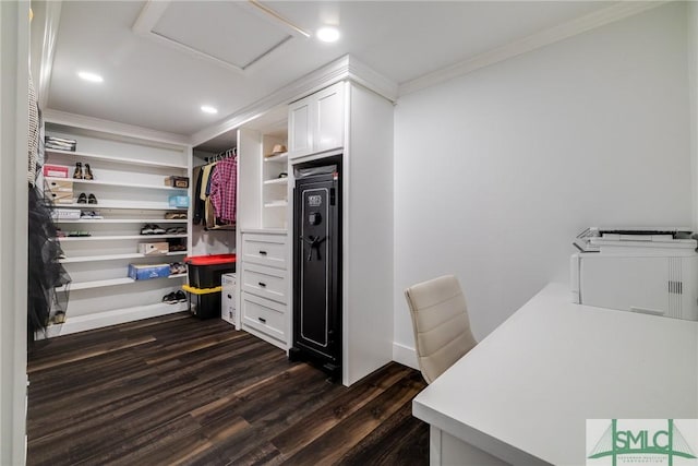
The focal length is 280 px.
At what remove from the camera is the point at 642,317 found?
3.94 feet

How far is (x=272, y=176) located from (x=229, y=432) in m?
2.61

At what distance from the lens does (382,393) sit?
2049 mm

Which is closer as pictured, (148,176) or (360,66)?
(360,66)

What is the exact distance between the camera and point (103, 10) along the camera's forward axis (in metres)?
1.63

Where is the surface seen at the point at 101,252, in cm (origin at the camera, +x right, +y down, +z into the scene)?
(-312, 25, 359)

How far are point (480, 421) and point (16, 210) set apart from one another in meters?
0.92

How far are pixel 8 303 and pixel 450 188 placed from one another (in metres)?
2.30

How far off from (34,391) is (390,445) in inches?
102

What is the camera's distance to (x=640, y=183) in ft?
5.13

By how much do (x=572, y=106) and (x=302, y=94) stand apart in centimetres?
197

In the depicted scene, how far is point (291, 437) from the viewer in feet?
5.28

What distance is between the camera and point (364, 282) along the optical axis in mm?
2293

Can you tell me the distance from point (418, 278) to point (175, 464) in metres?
1.93

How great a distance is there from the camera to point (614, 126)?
1.63 m

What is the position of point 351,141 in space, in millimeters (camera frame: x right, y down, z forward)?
(21, -698, 2166)

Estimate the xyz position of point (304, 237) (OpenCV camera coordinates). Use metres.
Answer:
(-0.39, 0.04, 2.49)

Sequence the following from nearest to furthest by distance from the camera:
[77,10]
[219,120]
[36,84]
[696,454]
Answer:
[696,454] → [77,10] → [36,84] → [219,120]

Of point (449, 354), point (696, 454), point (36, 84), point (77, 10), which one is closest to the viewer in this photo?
point (696, 454)

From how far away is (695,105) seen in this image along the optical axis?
1390 millimetres

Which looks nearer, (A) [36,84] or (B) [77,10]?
(B) [77,10]

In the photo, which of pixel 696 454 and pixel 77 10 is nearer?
pixel 696 454

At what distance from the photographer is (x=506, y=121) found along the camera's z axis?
2.00 m
